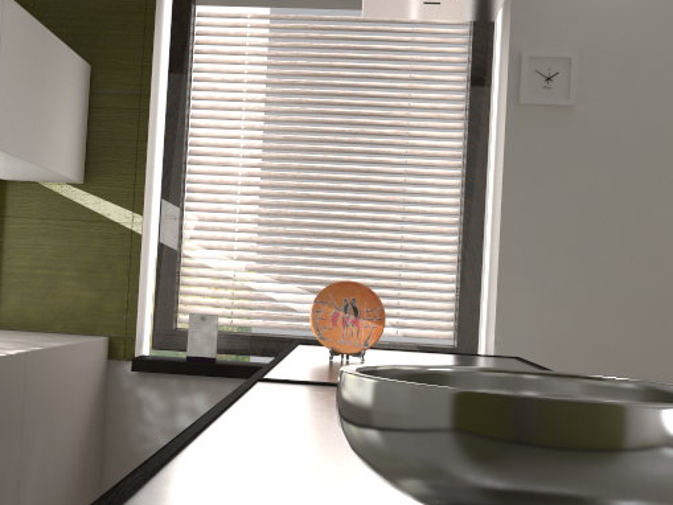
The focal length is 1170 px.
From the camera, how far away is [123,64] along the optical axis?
13.8 feet

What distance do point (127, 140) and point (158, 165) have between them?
26cm

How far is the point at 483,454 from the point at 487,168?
360cm

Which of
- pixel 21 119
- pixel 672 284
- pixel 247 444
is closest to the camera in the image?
pixel 247 444

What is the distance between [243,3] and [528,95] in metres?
1.12

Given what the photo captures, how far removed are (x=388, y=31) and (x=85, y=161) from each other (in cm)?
122

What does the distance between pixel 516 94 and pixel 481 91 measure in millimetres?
284

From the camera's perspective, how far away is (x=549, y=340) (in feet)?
13.2

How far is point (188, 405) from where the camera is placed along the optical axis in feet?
13.7

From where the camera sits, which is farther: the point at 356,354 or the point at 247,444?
the point at 356,354

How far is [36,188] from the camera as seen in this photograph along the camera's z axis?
4194mm

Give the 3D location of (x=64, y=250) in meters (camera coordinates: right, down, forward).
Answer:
(-0.99, -0.01, 4.19)

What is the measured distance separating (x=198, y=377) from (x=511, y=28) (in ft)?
5.34

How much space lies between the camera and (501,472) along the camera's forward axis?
2.56 feet

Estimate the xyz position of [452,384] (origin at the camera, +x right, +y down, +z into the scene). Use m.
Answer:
(0.10, 0.12, 1.05)

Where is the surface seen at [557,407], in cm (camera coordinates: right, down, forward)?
(14, 10, 77)

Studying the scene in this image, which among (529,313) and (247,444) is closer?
(247,444)

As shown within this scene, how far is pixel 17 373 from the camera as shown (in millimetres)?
3024

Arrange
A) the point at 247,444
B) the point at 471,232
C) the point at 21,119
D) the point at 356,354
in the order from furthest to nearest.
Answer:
the point at 471,232 → the point at 21,119 → the point at 356,354 → the point at 247,444

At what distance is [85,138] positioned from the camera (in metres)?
4.16

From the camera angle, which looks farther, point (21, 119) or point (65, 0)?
point (65, 0)

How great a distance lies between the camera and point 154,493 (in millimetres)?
901

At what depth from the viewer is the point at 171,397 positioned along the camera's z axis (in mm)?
4164
